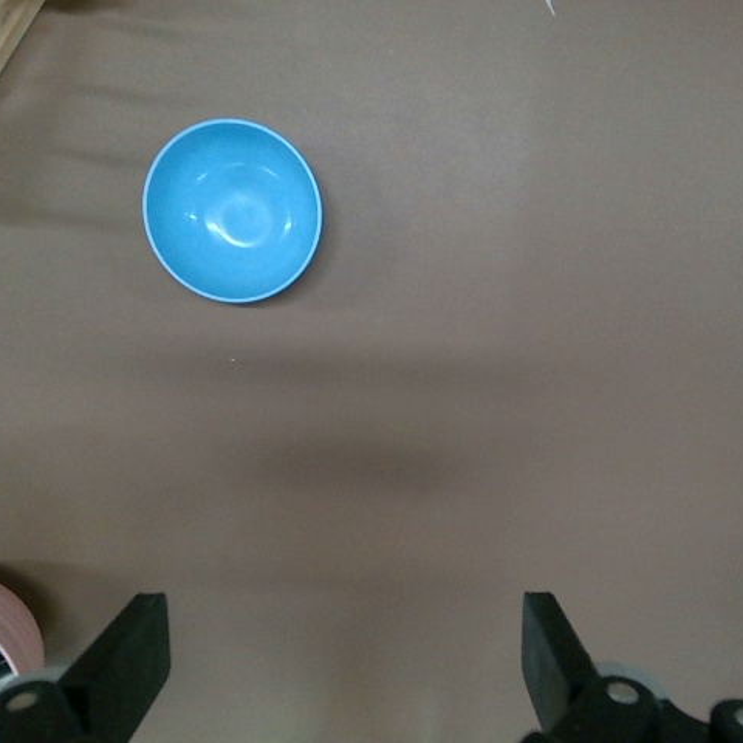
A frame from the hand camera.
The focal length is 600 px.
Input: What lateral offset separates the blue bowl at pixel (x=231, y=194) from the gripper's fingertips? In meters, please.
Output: For the blue bowl at pixel (x=231, y=194): 0.117 m left.
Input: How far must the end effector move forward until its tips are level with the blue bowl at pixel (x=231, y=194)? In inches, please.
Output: It's 13.5 in.
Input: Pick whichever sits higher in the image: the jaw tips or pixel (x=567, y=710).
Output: The jaw tips are higher in the image.
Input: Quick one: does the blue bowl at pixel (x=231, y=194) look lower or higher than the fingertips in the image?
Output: The blue bowl at pixel (x=231, y=194) is higher in the image.
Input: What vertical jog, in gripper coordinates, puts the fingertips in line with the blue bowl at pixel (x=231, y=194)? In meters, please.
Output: The up/down offset of the blue bowl at pixel (x=231, y=194) from the tool axis, in the tool frame, is 0.184 m up.
